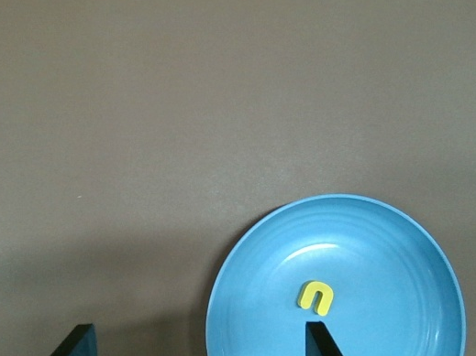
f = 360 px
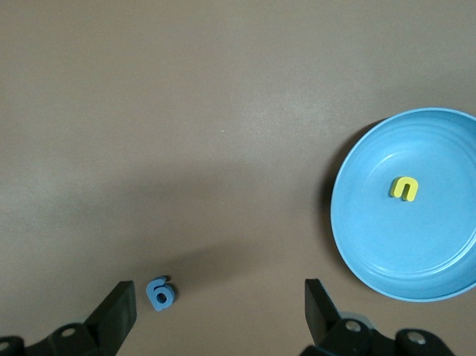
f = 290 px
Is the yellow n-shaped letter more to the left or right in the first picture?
right
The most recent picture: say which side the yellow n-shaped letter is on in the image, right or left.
right
